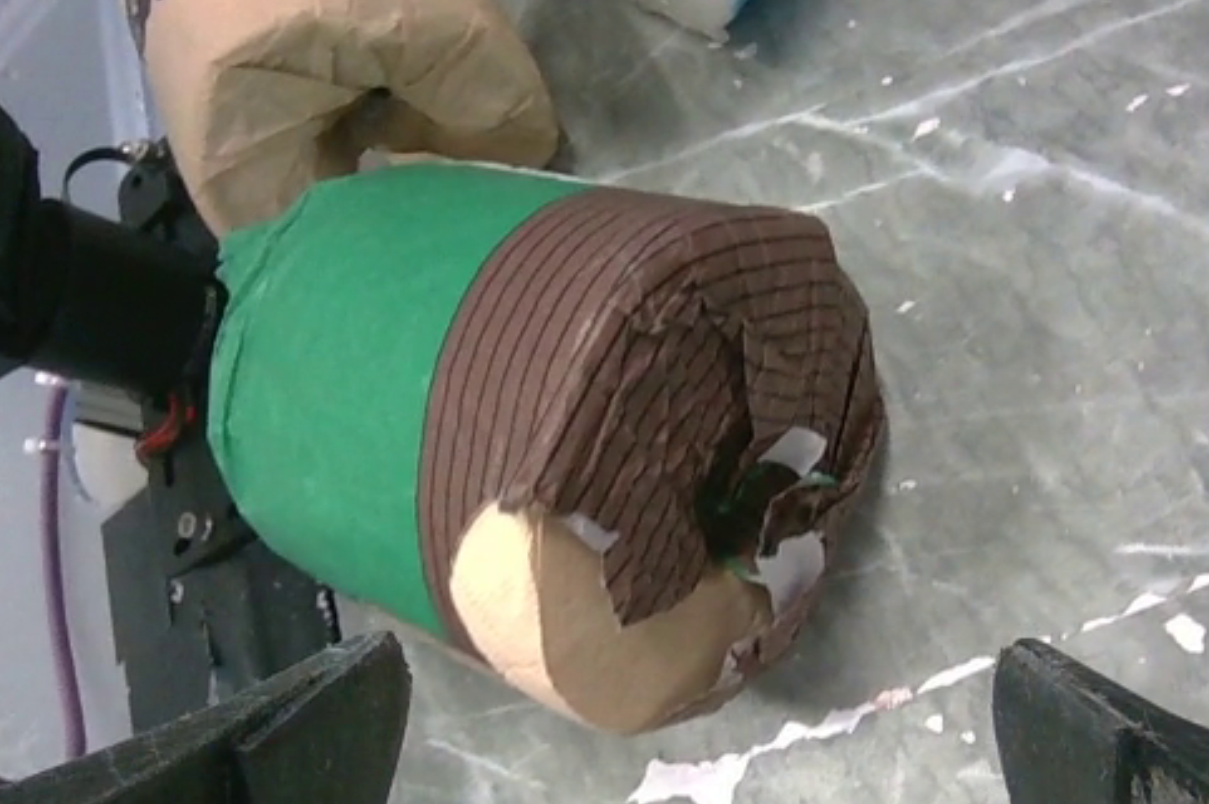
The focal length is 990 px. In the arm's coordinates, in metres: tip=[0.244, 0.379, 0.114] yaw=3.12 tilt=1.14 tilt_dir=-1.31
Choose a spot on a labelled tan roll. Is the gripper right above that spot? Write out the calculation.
Labelled tan roll: pixel (297, 54)
Going straight down, the gripper lands at: (941, 672)
Offset right in the picture ≈ -0.137 m
Offset up in the picture ≈ 0.158 m
Picture right, in the arm's axes = (cos(yaw), sin(yaw)) = (cos(3.12), sin(3.12)) = (-1.000, 0.022)
Picture up, in the arm's axes = (-sin(yaw), cos(yaw)) = (-0.022, -1.000)
Move = offset right × picture right + offset up × picture up = -0.137 × (-1.000, 0.022) + 0.158 × (-0.022, -1.000) = (0.134, -0.161) m
Target = tip + move = (0.244, 0.379) + (0.134, -0.161) = (0.378, 0.218) m
Distance to move = √(0.134² + (-0.161)²) = 0.209 m
Lined up (within 0.02 m)? 0.209 ≥ 0.02, so no
